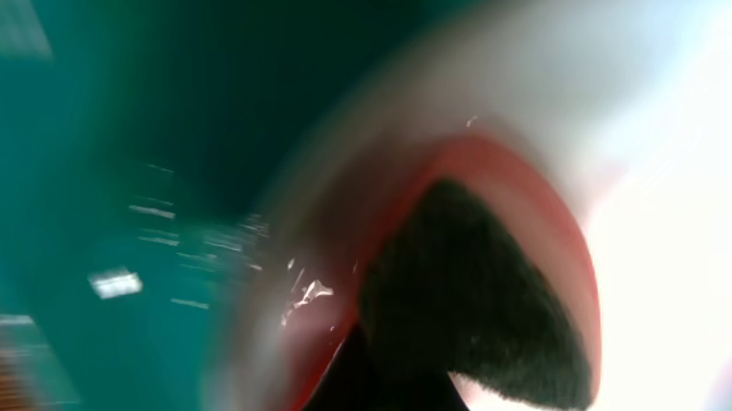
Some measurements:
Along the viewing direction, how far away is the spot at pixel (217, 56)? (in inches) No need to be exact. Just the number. 3
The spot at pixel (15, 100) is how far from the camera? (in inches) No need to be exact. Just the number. 3
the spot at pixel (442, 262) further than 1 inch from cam Yes
